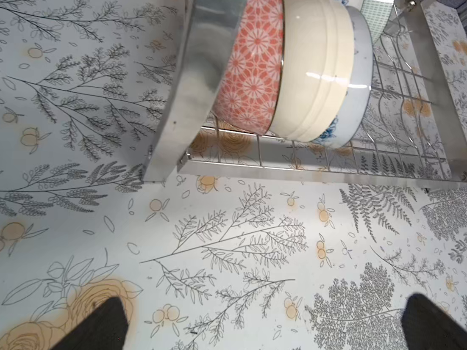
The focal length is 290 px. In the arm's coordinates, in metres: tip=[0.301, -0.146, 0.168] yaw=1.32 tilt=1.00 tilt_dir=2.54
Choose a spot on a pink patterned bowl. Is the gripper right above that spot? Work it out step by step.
Pink patterned bowl: pixel (250, 85)
Going straight down, the gripper lands at: (167, 299)
Error right in the image ≈ 0.013 m
Error up in the image ≈ 0.115 m
Image right, in the arm's axes = (cos(yaw), sin(yaw)) = (cos(1.32), sin(1.32)) = (0.248, 0.969)
Image up, in the arm's axes = (-sin(yaw), cos(yaw)) = (-0.969, 0.248)
Move = error right × image right + error up × image up = 0.013 × (0.248, 0.969) + 0.115 × (-0.969, 0.248) = (-0.108, 0.041) m
New position = tip + move = (0.301, -0.146) + (-0.108, 0.041) = (0.193, -0.105) m
Distance to move = √((-0.108)² + 0.041²) = 0.116 m
Lined up (within 0.02 m)? 0.116 ≥ 0.02, so no
